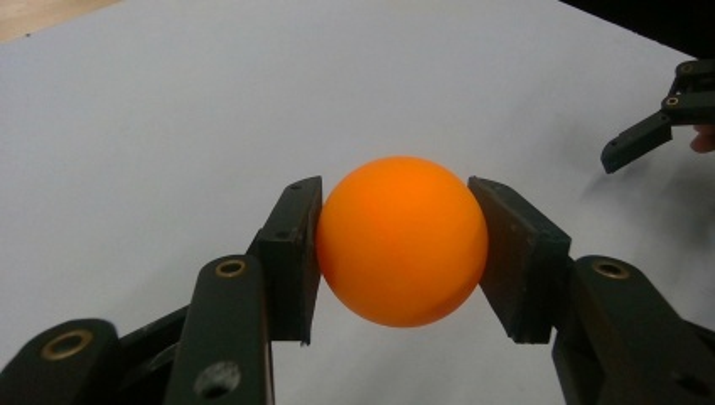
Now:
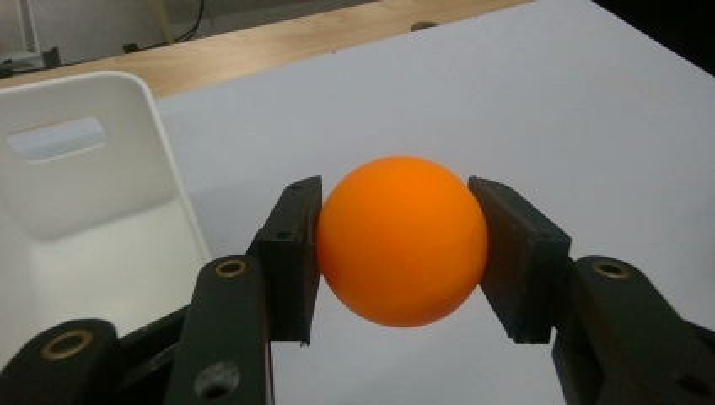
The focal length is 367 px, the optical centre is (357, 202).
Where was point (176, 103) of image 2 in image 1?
out of view
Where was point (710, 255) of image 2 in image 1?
[515, 173]
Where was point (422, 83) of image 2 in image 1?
[159, 49]
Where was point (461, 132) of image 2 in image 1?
[208, 100]
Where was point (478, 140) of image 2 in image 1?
[232, 105]
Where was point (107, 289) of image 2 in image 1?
out of view
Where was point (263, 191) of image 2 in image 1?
out of view
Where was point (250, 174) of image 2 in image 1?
out of view
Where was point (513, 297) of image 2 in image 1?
on the gripper
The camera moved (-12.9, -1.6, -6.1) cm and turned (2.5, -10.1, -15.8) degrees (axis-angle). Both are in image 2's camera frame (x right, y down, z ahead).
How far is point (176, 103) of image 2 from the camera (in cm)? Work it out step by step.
In image 1: out of view, so can't triangulate
Estimated depth ≈ 30.9 cm
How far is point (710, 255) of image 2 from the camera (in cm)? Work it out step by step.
In image 1: (515, 173)
Lens distortion: small
Without the rotation = (515, 173) rotated by (-2.5, 10.1, 15.8) degrees = (598, 245)
Parallax in x = 598 − 710 = -112 px
Pixels from centre = 598 − 357 = 241 px
Depth = (focal length × move right − pixels from centre × move ahead) ÷ parallax = (367 × (-12.9) − 241 × (-6.1)) ÷ (-112) = (-4734.3 − (-1470.1)) ÷ (-112) = -3264.2 ÷ (-112) = 29.1 cm
